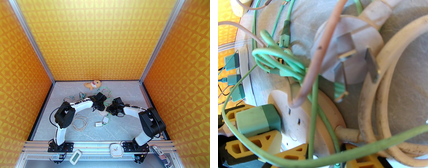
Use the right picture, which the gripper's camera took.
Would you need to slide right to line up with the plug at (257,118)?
no
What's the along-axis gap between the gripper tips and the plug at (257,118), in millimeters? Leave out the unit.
7
